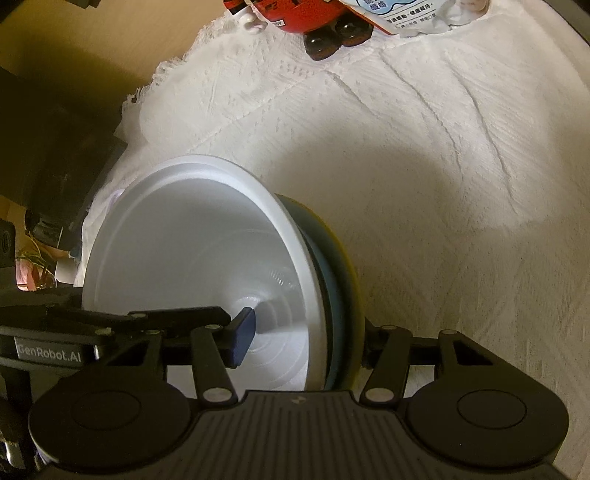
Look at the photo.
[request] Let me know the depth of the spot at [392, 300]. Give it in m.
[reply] 0.163
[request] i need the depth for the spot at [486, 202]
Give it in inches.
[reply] 5.4
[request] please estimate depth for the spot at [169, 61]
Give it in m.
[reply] 0.356
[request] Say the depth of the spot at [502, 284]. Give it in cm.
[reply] 12.2
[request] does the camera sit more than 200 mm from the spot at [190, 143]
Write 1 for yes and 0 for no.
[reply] 1
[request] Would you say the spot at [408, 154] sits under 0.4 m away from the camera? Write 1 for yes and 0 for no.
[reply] 1
